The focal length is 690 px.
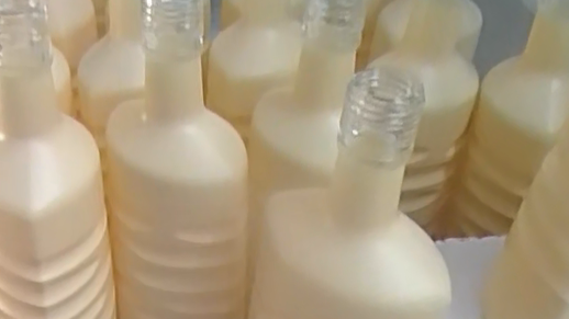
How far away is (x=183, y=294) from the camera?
1.325 feet

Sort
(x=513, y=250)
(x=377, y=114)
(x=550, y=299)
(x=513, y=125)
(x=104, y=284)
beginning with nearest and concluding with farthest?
(x=377, y=114), (x=550, y=299), (x=513, y=250), (x=104, y=284), (x=513, y=125)

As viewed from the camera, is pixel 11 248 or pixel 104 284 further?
pixel 104 284

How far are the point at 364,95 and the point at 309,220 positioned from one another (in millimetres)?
75

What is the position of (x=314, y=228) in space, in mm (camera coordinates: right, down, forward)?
(14, 33, 328)

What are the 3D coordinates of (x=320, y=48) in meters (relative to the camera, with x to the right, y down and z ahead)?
(0.018, -0.058, 0.371)

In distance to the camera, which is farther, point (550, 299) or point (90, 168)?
point (90, 168)

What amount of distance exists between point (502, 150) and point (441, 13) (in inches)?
3.80

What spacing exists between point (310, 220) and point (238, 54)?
19.1cm

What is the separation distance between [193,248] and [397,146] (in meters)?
0.146

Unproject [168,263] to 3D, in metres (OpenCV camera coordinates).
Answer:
(-0.067, 0.060, 0.390)

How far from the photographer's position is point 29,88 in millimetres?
345

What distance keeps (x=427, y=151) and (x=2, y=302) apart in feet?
0.891

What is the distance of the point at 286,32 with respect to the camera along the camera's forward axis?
45.9cm

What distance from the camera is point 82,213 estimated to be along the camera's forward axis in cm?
35.1

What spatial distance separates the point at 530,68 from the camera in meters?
0.444

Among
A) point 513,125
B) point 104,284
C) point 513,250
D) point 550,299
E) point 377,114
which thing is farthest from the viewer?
point 513,125

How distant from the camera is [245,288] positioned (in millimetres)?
403

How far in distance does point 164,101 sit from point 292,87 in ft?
0.286

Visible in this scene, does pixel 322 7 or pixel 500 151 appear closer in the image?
pixel 322 7

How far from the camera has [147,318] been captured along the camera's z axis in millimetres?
425

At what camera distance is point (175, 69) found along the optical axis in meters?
0.343

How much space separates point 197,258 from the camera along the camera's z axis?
1.269 ft
